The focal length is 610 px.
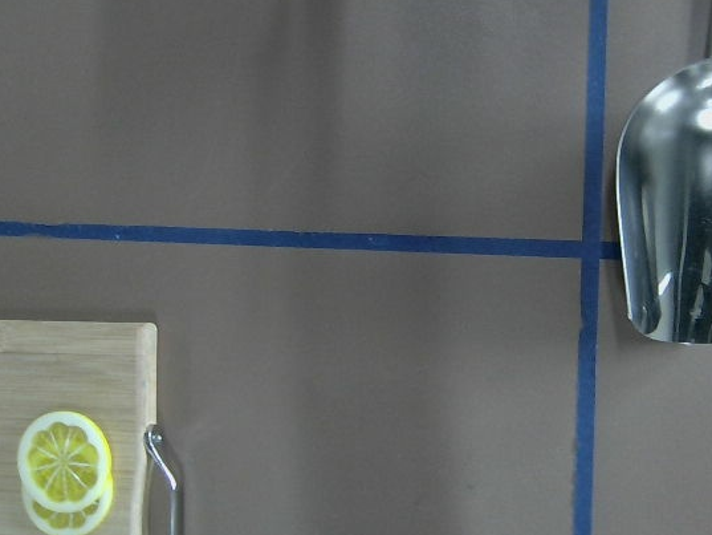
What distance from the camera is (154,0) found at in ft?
1.283

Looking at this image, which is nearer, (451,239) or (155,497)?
(451,239)

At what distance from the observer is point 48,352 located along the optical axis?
0.386m

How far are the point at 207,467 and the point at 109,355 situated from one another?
3.59 inches

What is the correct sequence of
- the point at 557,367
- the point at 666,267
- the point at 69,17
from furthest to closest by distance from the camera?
the point at 69,17 > the point at 557,367 > the point at 666,267

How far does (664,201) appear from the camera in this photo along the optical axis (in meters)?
0.311

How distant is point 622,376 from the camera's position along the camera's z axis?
0.342 m

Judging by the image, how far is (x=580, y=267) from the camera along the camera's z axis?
13.61 inches

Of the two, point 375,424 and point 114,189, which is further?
point 114,189

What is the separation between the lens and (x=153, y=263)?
39.1 centimetres

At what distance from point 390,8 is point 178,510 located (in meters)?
0.332

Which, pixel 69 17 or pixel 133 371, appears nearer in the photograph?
pixel 133 371

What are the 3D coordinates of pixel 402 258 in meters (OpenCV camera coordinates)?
(0.028, -0.006, 0.364)

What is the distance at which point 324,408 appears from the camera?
0.372 metres

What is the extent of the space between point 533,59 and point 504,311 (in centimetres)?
14.8

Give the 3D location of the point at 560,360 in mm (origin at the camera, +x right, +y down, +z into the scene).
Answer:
(117, 53, 348)

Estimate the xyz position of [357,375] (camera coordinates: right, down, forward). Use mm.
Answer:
(1, 64, 369)

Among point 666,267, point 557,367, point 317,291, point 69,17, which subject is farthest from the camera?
point 69,17

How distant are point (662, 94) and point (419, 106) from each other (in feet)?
0.432

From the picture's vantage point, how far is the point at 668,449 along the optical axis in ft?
1.110

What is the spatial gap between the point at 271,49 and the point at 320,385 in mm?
208

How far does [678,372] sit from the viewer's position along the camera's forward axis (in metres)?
0.337

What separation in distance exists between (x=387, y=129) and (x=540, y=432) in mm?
197
